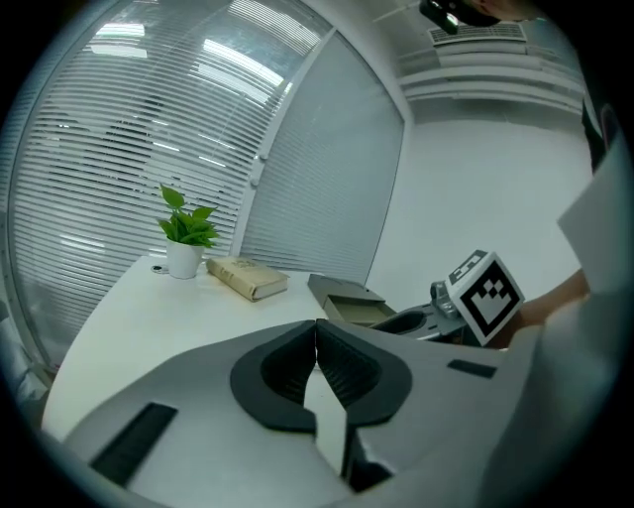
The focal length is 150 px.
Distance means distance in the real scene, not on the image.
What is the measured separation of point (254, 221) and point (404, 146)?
1.565 meters

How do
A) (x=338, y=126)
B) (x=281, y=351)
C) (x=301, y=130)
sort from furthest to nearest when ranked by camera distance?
(x=338, y=126)
(x=301, y=130)
(x=281, y=351)

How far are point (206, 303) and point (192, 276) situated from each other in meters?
0.127

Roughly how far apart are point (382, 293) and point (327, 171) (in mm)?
1044

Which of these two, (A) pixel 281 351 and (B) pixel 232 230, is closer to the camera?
(A) pixel 281 351

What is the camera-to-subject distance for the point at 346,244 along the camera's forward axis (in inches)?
37.30

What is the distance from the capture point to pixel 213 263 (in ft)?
1.271

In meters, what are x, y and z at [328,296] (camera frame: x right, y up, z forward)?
(0.035, -0.126, 0.417)

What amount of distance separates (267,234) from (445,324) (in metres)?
0.602

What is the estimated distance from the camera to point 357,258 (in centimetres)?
107.7

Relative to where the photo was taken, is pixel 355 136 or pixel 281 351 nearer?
pixel 281 351

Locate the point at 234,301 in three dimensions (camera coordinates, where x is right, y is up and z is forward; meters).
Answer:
(-0.189, -0.113, 0.311)

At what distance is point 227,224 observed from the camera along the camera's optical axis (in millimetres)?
476

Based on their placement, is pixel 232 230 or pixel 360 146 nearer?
pixel 232 230

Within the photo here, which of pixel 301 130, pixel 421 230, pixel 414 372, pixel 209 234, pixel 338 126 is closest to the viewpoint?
pixel 414 372

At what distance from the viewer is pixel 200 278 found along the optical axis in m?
0.347

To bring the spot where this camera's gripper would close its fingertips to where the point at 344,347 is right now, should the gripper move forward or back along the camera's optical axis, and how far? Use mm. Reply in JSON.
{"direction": "back", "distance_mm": 36}

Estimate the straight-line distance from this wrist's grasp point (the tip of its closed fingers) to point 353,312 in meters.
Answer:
0.370

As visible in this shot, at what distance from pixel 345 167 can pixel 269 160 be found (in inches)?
17.61

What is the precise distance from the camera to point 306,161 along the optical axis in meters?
0.615

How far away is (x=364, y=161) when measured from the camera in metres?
0.862

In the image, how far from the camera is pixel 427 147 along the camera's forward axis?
1.090m

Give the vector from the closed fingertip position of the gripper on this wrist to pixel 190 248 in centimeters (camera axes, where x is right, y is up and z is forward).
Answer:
(-30.5, 6.2, 18.3)

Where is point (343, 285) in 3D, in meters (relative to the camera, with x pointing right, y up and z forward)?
(0.101, -0.124, 0.547)

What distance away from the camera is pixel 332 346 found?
0.084 meters

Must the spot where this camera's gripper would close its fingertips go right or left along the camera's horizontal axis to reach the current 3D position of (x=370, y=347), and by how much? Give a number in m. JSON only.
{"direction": "right", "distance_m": 0.020}

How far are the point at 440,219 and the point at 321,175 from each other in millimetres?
1054
